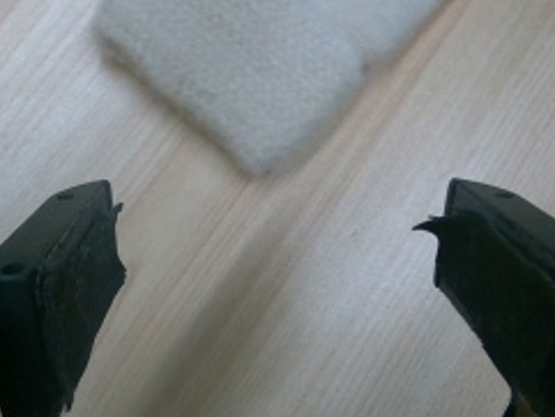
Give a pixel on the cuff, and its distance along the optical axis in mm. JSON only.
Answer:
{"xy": [242, 51], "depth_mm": 154}

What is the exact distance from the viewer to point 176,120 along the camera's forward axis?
0.163 metres

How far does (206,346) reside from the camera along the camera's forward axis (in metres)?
0.152

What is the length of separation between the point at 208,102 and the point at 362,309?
82 millimetres

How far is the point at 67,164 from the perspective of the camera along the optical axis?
0.155 meters

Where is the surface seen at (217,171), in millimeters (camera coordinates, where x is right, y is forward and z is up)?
(-20, 163, 12)

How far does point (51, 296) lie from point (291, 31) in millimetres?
115

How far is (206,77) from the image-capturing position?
152 mm

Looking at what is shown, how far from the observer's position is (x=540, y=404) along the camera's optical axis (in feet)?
0.258

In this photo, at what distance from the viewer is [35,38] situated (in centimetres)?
16.0

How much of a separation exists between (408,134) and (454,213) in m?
0.077

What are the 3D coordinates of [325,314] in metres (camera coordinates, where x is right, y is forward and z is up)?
(0.015, 0.161, -0.034)

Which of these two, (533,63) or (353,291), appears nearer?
(353,291)

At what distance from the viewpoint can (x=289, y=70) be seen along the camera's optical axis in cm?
15.7

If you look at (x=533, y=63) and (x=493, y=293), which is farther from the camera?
(x=533, y=63)

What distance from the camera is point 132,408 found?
14.5cm

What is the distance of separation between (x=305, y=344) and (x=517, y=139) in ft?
0.346
